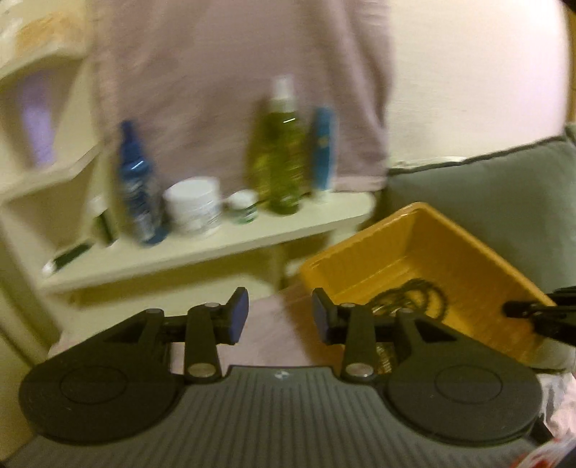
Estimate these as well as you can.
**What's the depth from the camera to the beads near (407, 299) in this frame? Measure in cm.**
31.7 centimeters

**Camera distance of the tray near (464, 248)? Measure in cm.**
28.0 centimeters

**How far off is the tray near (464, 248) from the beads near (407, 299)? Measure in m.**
0.101 meters

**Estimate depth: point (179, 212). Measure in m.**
0.294 meters

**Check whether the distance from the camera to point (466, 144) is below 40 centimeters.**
nope

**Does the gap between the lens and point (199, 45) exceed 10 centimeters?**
yep

